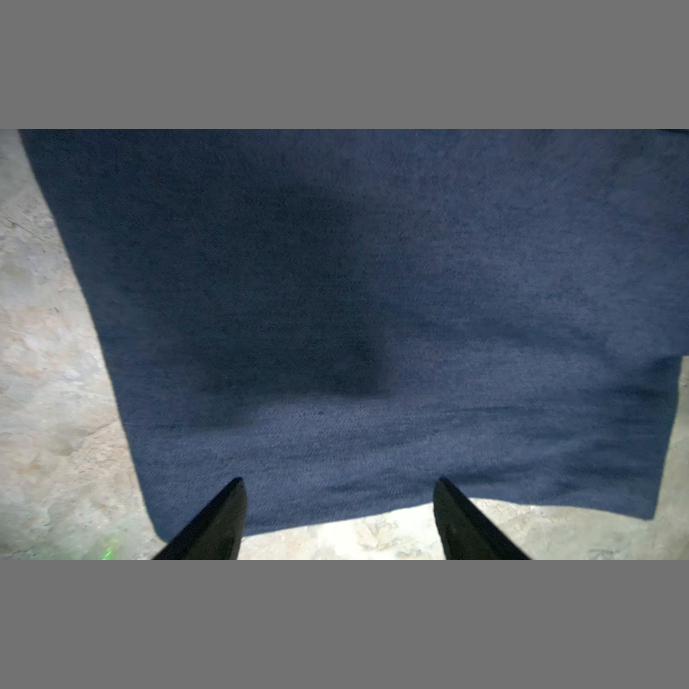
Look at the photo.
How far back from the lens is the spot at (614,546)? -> 23.5 cm
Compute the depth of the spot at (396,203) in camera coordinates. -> 10.8 cm
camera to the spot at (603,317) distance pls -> 12.8 cm
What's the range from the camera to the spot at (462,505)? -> 7.6 cm
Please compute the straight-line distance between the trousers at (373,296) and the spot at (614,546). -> 34.5 cm
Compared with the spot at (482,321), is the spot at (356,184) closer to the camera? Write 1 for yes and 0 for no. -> 1
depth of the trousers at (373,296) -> 11.9 cm
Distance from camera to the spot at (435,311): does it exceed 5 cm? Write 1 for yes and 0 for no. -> 1
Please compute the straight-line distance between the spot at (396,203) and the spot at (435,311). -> 5.1 cm
